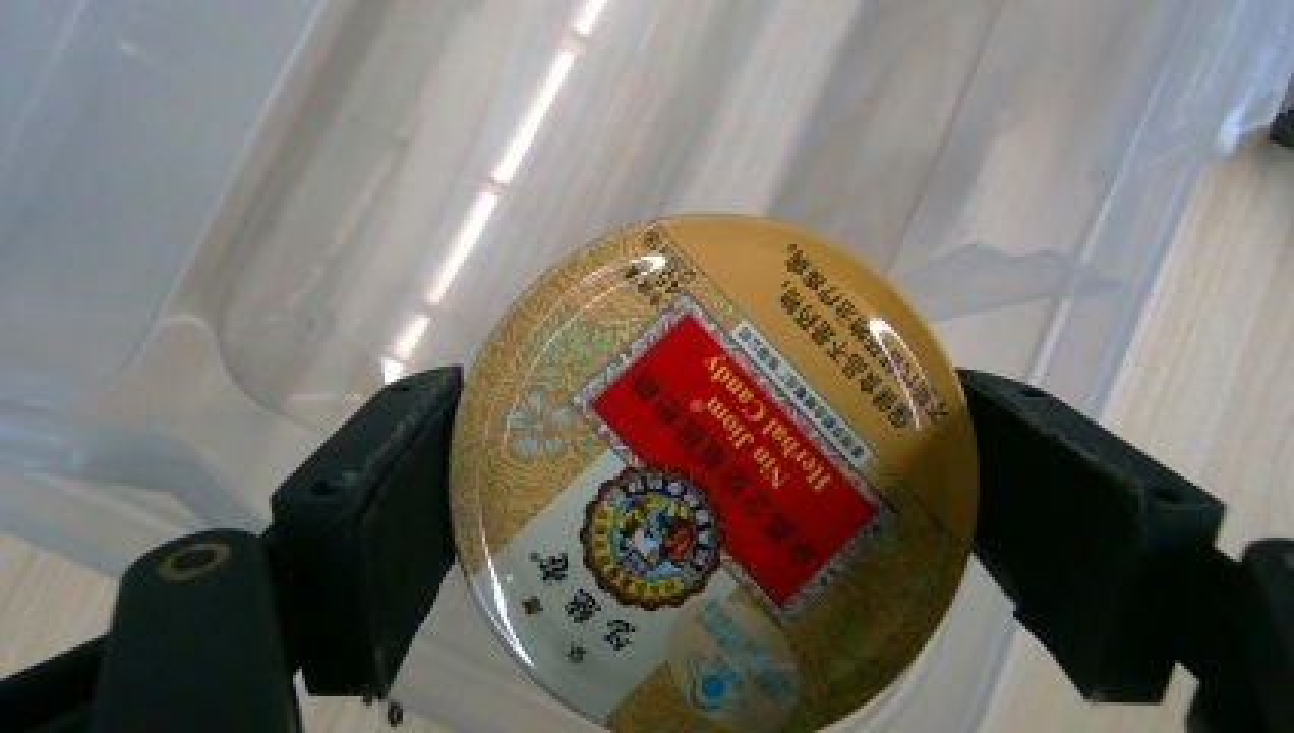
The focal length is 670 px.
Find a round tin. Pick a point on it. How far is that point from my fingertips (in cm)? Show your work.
Where the fingertips would meet: pixel (703, 410), depth ~ 11.4 cm
Round tin: pixel (712, 471), depth ~ 8.2 cm
Forward = object depth - fingertip depth = 8.2 - 11.4 = -3.2 cm
Right of the fingertips ~ -0.1 cm
Down from the fingertips ~ 0.6 cm
Total distance = sqrt(forward**2 + right**2 + down**2) = sqrt((-3.2)**2 + (-0.1)**2 + 0.6**2) = 3.3 cm
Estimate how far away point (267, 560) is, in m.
0.065
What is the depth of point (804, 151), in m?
0.207
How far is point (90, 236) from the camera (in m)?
0.194
